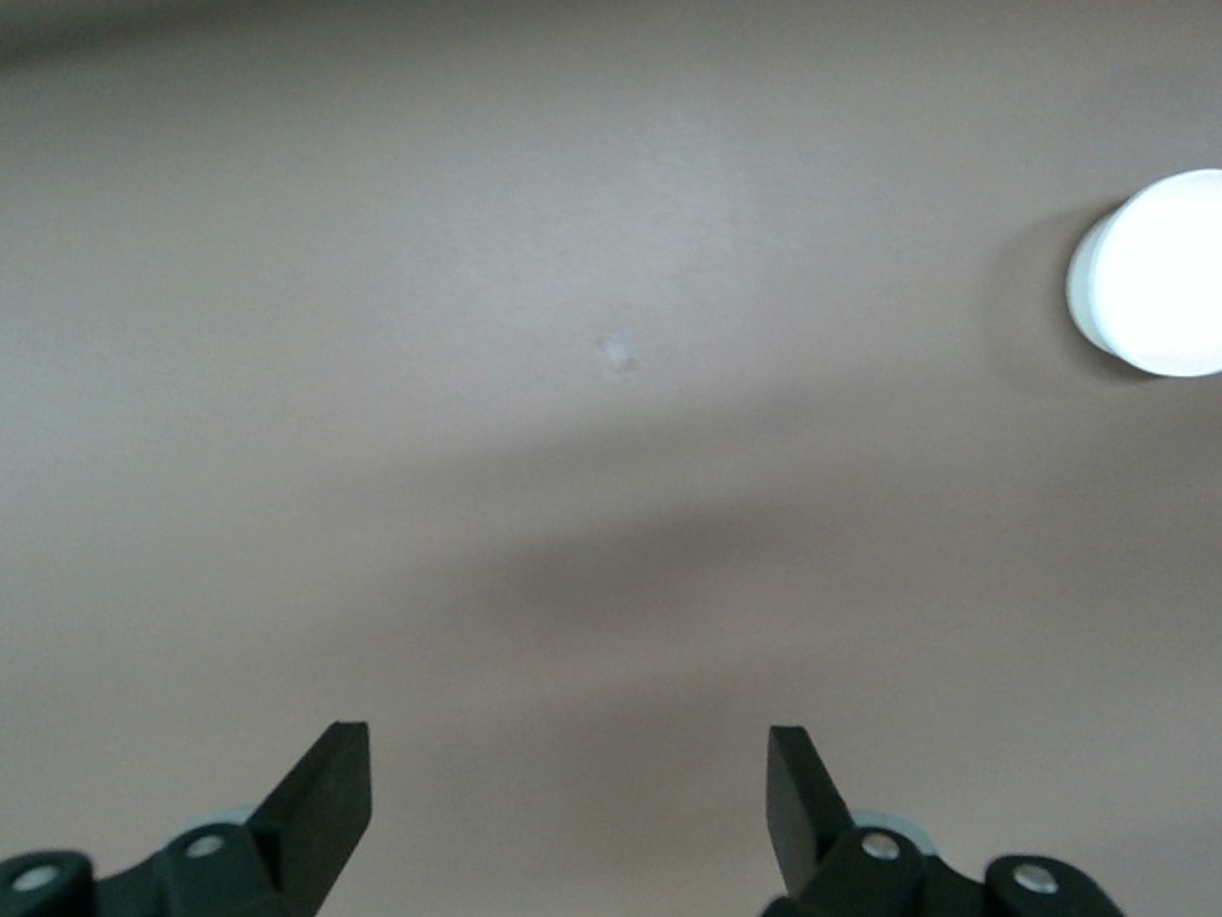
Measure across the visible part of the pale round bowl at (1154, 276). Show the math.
Actual size ≈ 10.7 cm
Opposite edges: (1143, 190), (1143, 371)
Size in the image = 371 − 190 = 181 px
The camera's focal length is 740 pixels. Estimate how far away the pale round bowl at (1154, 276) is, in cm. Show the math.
Distance from the camera = focal length × actual size ÷ size in the image = 740 × 10.7 ÷ 181 = 43.7 cm
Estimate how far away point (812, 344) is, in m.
0.493
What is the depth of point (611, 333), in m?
0.491
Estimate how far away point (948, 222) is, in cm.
47.8
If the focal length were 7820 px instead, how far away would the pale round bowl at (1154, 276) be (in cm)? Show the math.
Distance from the camera = focal length × actual size ÷ size in the image = 7820 × 10.7 ÷ 181 = 462.3 cm
